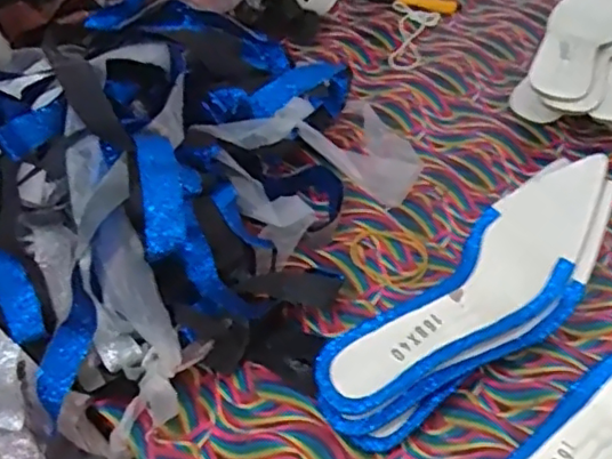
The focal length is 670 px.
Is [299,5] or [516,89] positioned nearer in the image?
[516,89]

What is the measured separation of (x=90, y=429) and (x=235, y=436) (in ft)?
0.370

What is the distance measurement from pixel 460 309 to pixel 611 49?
0.369 meters

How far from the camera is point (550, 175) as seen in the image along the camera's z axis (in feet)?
1.619

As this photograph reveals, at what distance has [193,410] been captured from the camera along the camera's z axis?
0.465 meters

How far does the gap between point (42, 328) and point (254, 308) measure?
0.462ft

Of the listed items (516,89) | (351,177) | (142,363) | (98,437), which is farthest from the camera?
(516,89)

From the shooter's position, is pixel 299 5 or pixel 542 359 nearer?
pixel 542 359

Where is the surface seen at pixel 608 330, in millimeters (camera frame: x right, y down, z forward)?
(225, 75, 493)

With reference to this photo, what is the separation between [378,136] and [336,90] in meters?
0.057

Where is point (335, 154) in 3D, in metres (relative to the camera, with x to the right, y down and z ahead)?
(0.025, -0.062, 0.561)

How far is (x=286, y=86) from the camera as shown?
57.5 cm

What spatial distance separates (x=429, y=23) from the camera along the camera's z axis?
29.95 inches

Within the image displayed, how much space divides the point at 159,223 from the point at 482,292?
231 mm

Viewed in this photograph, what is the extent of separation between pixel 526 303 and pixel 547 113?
25.3 cm

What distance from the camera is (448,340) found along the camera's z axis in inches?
17.95

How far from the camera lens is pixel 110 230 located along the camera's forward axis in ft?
1.464

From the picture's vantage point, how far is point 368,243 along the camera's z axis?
55.0 cm

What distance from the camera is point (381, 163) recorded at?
57.2cm

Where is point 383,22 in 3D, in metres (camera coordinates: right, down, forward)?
(0.089, -0.239, 0.771)

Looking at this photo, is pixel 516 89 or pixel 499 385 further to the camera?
pixel 516 89

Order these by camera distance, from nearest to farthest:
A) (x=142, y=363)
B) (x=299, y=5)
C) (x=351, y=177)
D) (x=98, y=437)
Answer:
1. (x=142, y=363)
2. (x=98, y=437)
3. (x=351, y=177)
4. (x=299, y=5)

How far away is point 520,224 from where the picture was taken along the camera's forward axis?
49.2cm
